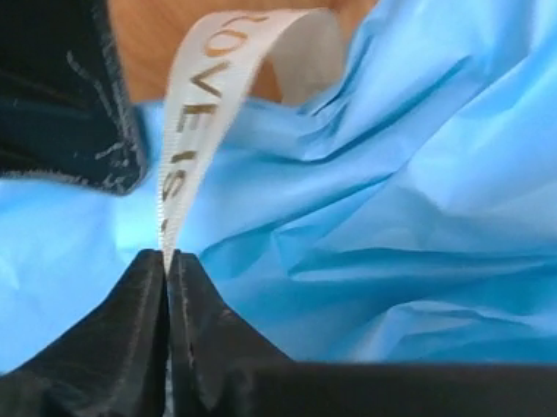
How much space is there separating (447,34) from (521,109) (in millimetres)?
25

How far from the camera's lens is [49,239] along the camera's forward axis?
16.9 centimetres

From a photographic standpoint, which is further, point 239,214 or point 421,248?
point 239,214

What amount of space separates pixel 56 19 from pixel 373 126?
85 mm

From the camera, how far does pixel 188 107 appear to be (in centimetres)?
14.8

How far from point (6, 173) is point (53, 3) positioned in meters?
0.05

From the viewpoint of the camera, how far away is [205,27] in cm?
16.6

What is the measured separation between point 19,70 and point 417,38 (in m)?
0.09

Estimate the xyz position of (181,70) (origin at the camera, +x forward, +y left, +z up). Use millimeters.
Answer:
(155, 25, 35)

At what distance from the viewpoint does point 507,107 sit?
5.85 inches

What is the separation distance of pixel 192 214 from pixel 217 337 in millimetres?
91

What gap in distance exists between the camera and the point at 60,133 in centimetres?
14.7

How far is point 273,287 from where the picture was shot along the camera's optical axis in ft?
0.62

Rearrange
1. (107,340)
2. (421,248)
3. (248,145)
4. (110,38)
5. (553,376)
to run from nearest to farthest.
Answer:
(553,376)
(107,340)
(110,38)
(421,248)
(248,145)

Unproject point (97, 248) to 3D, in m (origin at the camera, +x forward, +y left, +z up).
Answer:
(0.175, 0.052, -0.011)

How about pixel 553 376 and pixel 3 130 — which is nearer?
pixel 553 376

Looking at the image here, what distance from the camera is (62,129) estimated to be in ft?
0.48

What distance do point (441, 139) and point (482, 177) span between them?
0.48 inches

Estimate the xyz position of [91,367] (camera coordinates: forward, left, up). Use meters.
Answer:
(0.078, 0.024, -0.021)

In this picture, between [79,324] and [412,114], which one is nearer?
[79,324]

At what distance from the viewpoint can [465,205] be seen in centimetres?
14.4

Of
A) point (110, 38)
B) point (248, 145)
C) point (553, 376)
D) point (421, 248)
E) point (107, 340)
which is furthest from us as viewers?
point (248, 145)

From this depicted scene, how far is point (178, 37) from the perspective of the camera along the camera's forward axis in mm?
214
